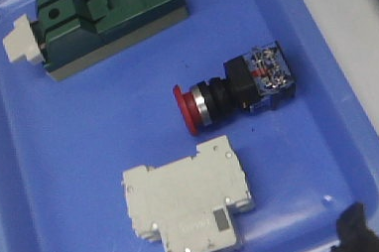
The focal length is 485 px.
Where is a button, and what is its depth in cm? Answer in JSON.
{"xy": [231, 96], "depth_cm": 32.8}
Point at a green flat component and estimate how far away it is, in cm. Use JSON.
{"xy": [103, 13], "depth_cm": 36.6}
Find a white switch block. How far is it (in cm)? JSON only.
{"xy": [187, 201], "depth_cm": 30.2}
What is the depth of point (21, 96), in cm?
40.3
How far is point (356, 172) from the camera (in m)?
0.300
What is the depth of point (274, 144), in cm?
33.5
